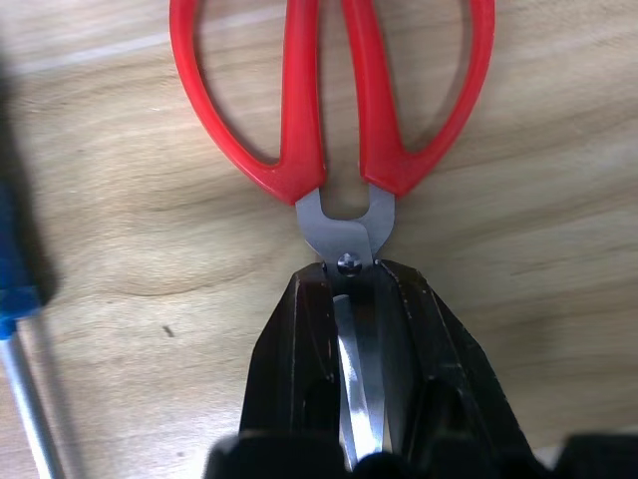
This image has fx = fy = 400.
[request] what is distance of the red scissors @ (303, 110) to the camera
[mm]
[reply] 103
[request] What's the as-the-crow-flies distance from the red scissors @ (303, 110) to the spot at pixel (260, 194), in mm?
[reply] 25
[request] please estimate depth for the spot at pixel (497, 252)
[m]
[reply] 0.107
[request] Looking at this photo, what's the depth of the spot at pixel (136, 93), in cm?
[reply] 11.2
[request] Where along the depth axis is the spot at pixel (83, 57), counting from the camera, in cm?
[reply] 11.3
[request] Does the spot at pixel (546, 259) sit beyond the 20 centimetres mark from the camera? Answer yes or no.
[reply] No.
